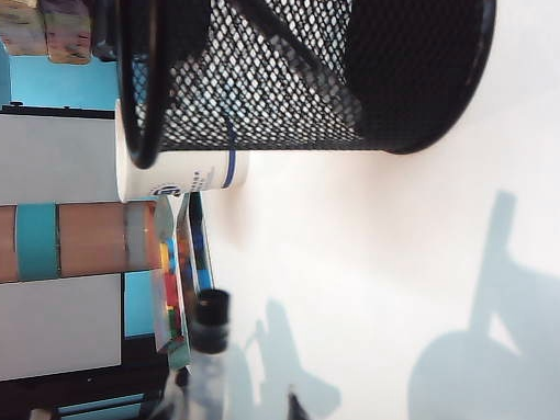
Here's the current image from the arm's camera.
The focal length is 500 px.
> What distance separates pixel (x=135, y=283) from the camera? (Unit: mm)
2819
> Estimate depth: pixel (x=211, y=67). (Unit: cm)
12.7
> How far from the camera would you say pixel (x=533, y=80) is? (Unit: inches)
5.3
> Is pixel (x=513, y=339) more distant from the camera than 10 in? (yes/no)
no
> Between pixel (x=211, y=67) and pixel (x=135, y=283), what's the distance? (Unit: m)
2.844
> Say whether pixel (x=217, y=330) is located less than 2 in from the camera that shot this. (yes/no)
no
